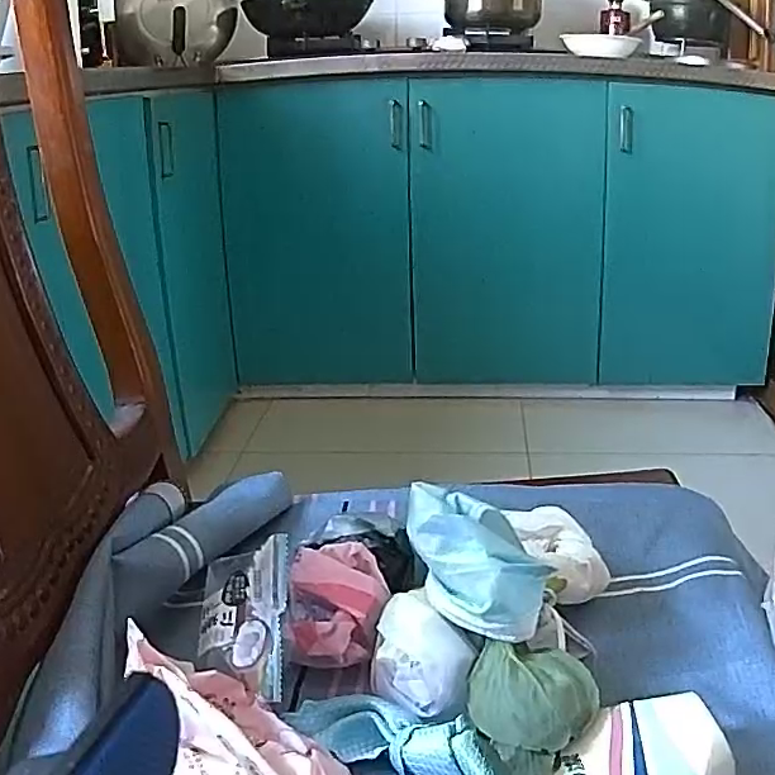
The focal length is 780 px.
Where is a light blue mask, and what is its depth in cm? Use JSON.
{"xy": [480, 565], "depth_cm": 35.6}
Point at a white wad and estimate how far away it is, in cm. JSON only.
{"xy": [423, 654], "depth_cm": 35.8}
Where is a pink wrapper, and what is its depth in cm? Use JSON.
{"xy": [258, 774], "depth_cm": 26.6}
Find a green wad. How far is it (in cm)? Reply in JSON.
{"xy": [531, 698], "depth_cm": 33.1}
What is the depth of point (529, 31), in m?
1.778
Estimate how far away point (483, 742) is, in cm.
32.8
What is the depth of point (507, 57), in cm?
147.9
